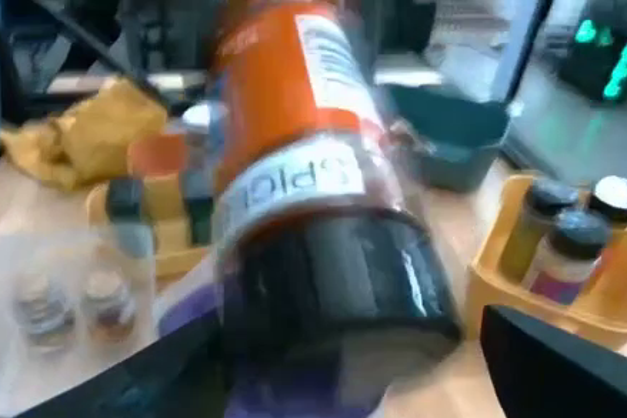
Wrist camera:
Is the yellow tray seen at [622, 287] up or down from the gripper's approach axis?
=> Down
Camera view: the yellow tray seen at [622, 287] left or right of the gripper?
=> Right
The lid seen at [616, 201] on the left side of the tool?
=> Nope
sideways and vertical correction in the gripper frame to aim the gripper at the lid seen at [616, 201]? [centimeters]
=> 26.3cm right and 4.6cm down
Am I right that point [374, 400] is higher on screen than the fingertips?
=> Nope
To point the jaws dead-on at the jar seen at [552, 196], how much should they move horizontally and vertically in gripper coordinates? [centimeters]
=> 21.2cm right and 4.5cm down
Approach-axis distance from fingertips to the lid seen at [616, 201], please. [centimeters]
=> 31.0cm
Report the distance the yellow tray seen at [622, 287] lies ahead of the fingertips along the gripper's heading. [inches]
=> 11.7in
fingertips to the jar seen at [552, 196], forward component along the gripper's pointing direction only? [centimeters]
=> 32.7cm
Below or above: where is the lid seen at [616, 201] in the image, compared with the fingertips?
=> Above
